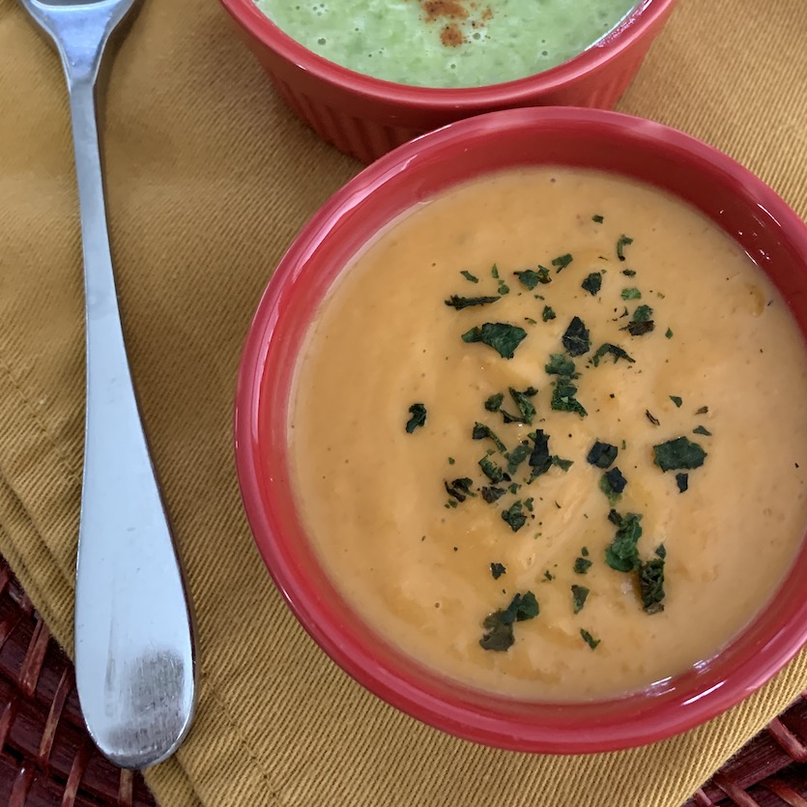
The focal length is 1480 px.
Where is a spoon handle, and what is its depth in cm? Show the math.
Position in the image: (124, 518)
Edges: (83, 75), (145, 765)
Size in pixels = sqrt((145 - 83)^2 + (765 - 75)^2) = 693 px
Physical size: about 11.0 cm
Distance = focal length * physical size / size in pixels = 1480 * 11.0 / 693 = 23.5 cm
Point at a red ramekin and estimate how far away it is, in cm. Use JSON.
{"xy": [761, 246], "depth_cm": 24.1}
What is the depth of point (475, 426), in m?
0.23
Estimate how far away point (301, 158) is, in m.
0.28
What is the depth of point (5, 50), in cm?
28.0
